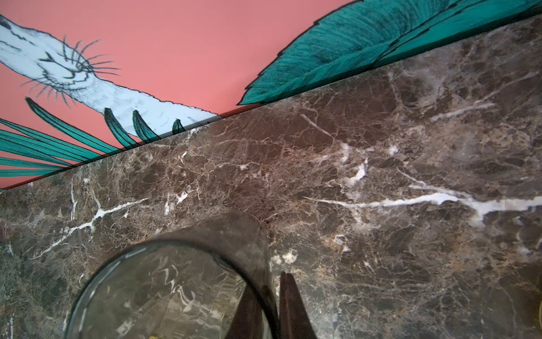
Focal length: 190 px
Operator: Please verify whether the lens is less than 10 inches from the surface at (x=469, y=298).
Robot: Yes
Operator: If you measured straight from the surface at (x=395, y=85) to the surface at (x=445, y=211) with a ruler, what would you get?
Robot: 4.8 inches
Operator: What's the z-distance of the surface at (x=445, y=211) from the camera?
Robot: 6.6 inches
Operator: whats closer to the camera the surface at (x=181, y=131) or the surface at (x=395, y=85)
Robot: The surface at (x=395, y=85)
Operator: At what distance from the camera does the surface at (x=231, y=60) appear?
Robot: 7.5 inches
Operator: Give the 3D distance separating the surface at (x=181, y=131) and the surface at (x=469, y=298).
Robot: 14.5 inches
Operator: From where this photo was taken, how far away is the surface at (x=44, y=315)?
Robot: 12.4 inches
